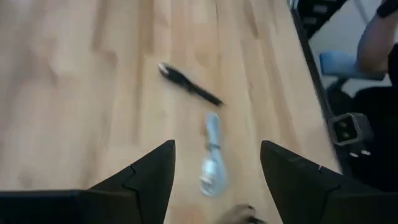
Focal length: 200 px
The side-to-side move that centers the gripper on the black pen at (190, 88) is 3.1 centimeters left.
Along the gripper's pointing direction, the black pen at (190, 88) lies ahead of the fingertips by 26.7 centimeters.
